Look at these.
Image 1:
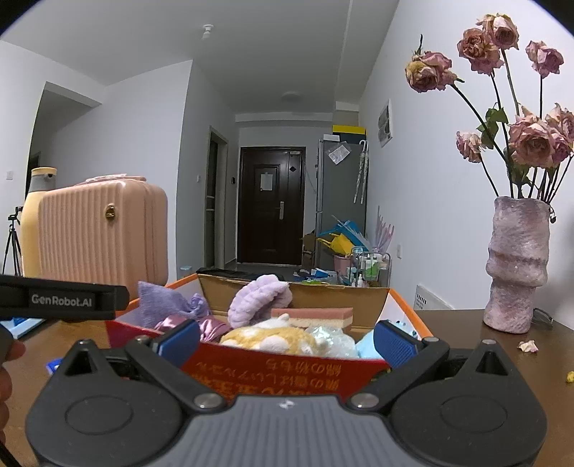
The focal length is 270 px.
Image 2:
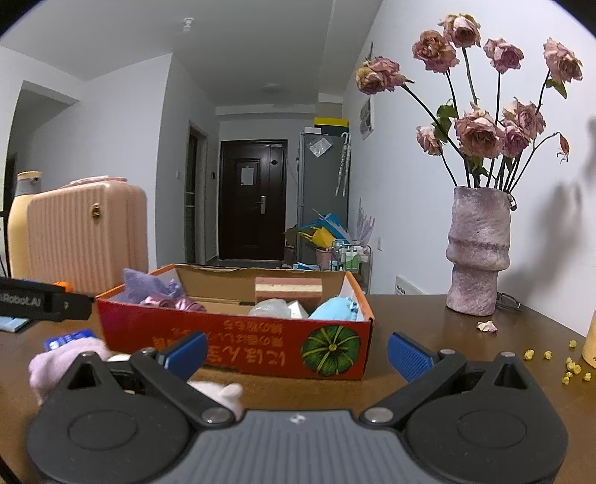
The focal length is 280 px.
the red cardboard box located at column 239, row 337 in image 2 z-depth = 0.9 feet.
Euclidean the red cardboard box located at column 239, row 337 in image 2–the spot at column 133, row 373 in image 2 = 0.7 feet.
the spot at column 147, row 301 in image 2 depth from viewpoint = 1.0 feet.
